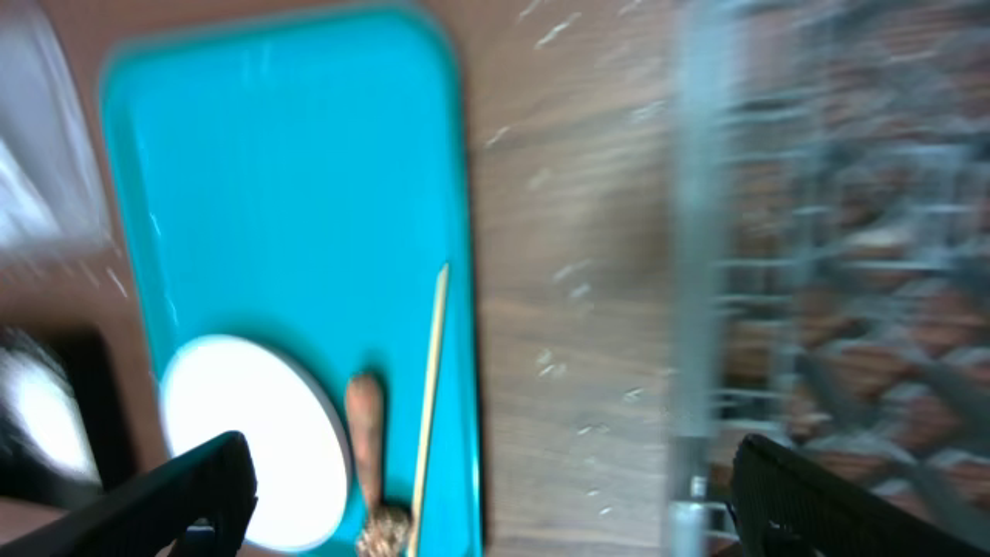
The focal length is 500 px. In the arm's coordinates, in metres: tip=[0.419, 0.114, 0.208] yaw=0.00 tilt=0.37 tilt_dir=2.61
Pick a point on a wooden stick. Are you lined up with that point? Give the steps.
Wooden stick: pixel (444, 271)
Where the gripper would land: (610, 255)
Offset right in the picture ≈ -0.103 m
Offset up in the picture ≈ -0.018 m
Picture right, in the arm's axes = (cos(yaw), sin(yaw)) = (cos(0.00), sin(0.00)) = (1.000, 0.000)
Picture up, in the arm's axes = (-sin(yaw), cos(yaw)) = (0.000, 1.000)
Move = offset right * picture right + offset up * picture up = -0.103 * (1.000, 0.000) + (-0.018) * (0.000, 1.000) = (-0.103, -0.018) m
Target = tip + move = (0.419, 0.114) + (-0.103, -0.018) = (0.316, 0.096) m
Length of the move = sqrt((-0.103)^2 + (-0.018)^2) = 0.105 m
Lined up (within 0.02 m)? 0.105 >= 0.02, so no
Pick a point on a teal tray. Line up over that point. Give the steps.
Teal tray: pixel (283, 118)
Where the gripper would land: (610, 255)
Offset right in the picture ≈ -0.224 m
Offset up in the picture ≈ 0.079 m
Picture right, in the arm's axes = (cos(yaw), sin(yaw)) = (cos(0.00), sin(0.00)) = (1.000, 0.000)
Picture up, in the arm's axes = (-sin(yaw), cos(yaw)) = (0.000, 1.000)
Move = offset right * picture right + offset up * picture up = -0.224 * (1.000, 0.000) + 0.079 * (0.000, 1.000) = (-0.224, 0.079) m
Target = tip + move = (0.419, 0.114) + (-0.224, 0.079) = (0.195, 0.193) m
Length of the move = sqrt((-0.224)^2 + 0.079^2) = 0.238 m
Lined up before the move (within 0.02 m)? 0.238 >= 0.02, so no
